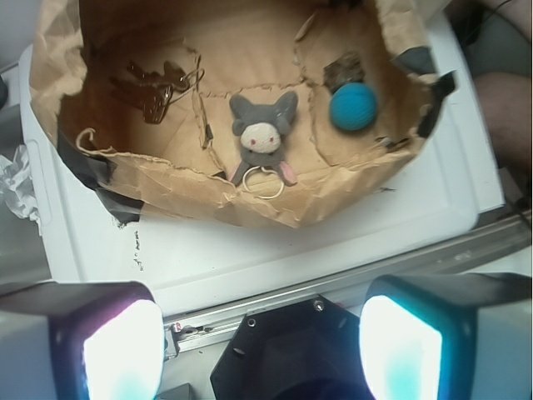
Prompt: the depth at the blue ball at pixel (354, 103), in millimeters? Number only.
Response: 224

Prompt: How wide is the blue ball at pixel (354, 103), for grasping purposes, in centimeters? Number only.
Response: 4

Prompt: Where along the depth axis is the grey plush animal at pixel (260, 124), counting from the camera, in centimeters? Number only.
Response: 22

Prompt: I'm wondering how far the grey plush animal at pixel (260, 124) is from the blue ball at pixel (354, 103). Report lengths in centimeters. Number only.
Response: 8

